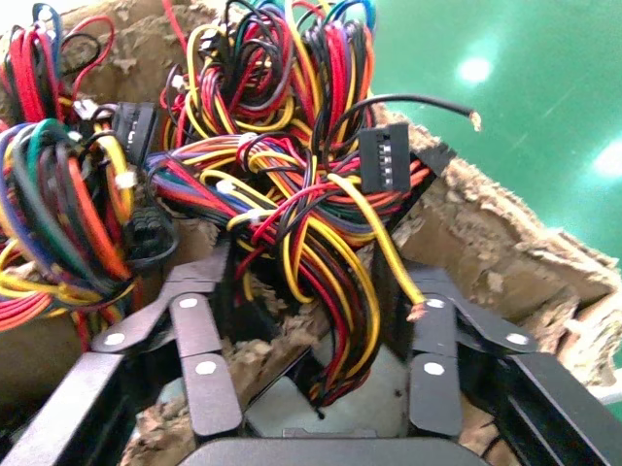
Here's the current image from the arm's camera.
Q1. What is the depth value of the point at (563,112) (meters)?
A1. ~1.57m

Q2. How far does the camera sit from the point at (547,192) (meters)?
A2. ~1.38m

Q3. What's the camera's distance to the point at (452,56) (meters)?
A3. ~1.70m

